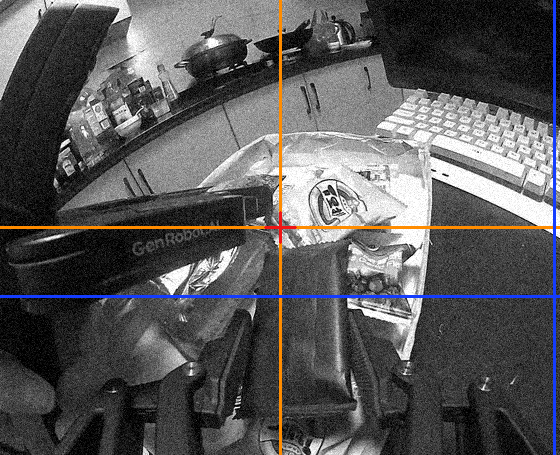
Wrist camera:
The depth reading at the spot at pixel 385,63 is 346 millimeters.
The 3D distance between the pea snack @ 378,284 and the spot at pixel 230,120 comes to 930 millimeters.
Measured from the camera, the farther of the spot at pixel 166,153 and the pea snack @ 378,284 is the spot at pixel 166,153.
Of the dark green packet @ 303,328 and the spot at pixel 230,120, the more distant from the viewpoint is the spot at pixel 230,120.
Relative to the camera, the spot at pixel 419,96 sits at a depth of 312 millimeters.
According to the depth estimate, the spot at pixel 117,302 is 169 millimeters from the camera.
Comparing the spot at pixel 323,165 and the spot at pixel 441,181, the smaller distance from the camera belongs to the spot at pixel 441,181.
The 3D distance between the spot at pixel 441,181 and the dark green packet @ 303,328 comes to 212 millimeters.
